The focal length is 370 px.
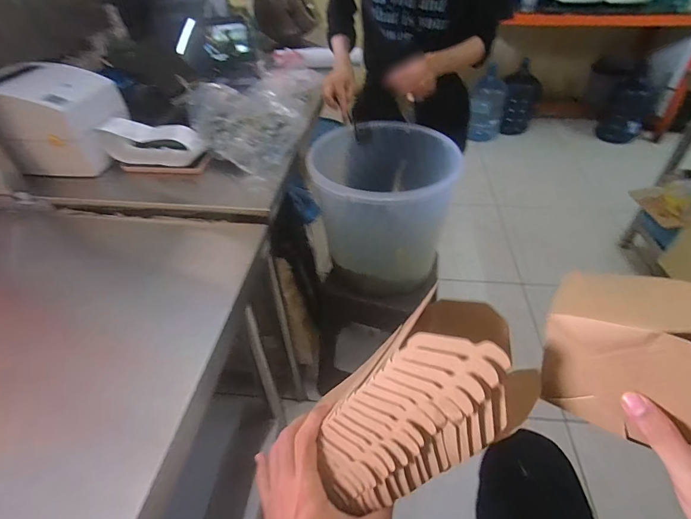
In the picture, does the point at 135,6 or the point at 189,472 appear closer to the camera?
the point at 189,472

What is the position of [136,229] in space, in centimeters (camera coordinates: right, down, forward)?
(-42.1, -6.1, 77.8)

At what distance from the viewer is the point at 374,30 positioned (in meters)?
0.879

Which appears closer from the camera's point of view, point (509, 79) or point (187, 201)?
point (187, 201)

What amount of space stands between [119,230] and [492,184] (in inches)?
79.82

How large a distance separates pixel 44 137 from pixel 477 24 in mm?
926

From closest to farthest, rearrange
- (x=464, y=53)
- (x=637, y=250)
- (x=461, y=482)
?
(x=464, y=53) → (x=461, y=482) → (x=637, y=250)

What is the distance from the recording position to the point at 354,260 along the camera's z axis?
0.899 metres

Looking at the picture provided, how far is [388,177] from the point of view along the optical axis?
1078 mm

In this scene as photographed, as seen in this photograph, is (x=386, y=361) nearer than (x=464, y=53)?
Yes

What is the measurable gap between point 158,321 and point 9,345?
24.4cm

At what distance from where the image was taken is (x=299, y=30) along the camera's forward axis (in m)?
1.476

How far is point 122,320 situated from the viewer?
2.450 feet

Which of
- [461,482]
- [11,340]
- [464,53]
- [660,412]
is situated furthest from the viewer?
[461,482]

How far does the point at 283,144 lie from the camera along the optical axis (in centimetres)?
82.9

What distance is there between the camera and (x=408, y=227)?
0.818 meters

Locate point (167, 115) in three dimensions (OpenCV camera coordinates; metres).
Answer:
(-0.483, -0.392, 1.032)

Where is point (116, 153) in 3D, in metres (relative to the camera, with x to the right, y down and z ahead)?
(-0.466, -0.217, 0.782)

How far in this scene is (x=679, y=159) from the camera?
1.502 meters

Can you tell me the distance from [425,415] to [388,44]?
863mm

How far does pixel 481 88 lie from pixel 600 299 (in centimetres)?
253.4

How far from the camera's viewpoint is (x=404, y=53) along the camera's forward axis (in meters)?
0.883

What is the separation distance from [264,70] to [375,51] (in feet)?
1.353
